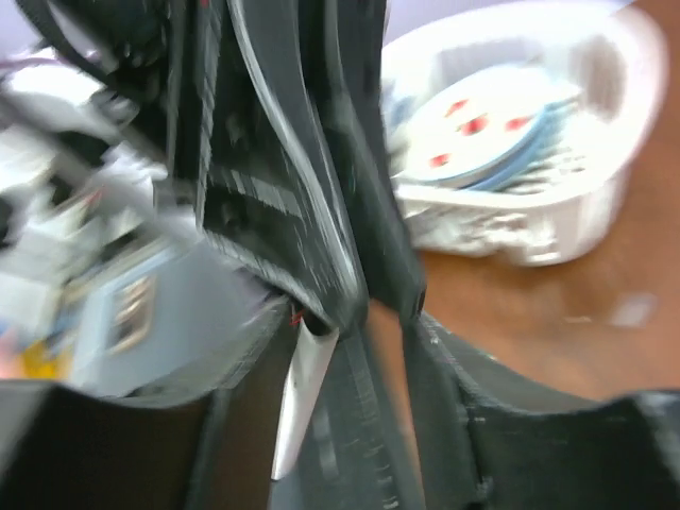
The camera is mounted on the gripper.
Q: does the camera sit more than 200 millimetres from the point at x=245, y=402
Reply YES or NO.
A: NO
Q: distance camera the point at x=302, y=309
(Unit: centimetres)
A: Depth: 14.1 centimetres.
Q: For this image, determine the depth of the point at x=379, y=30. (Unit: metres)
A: 0.153 metres, roughly.
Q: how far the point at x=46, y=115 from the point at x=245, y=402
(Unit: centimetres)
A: Straight line: 42.3 centimetres.
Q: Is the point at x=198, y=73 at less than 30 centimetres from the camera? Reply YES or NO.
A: YES
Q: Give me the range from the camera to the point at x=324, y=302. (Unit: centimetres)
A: About 11.5 centimetres.
